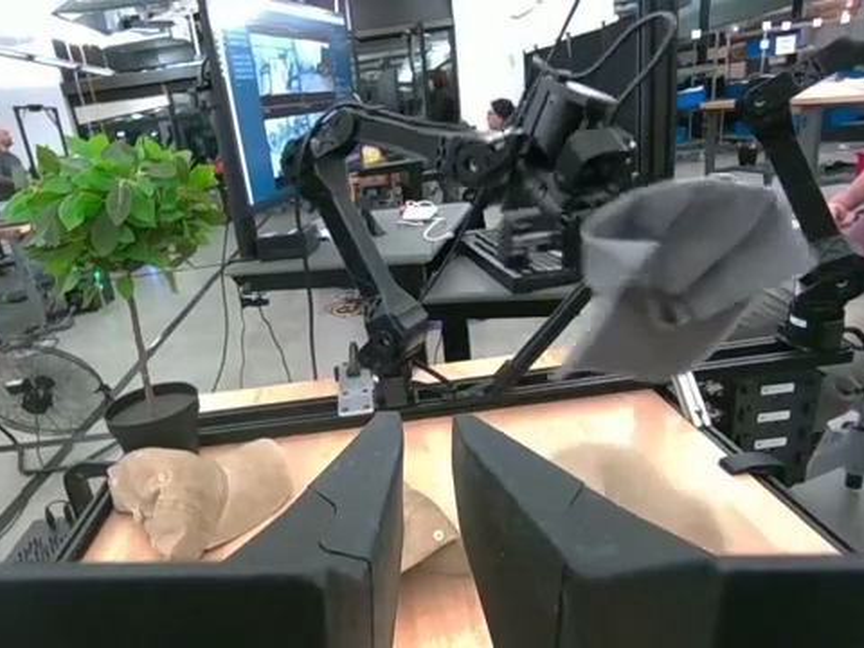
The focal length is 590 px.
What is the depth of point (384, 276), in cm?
80.0
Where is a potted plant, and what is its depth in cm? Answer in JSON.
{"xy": [117, 207], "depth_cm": 57.4}
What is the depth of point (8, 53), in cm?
496.2
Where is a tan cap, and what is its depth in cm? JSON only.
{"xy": [198, 497], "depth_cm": 60.4}
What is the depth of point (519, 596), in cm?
7.1
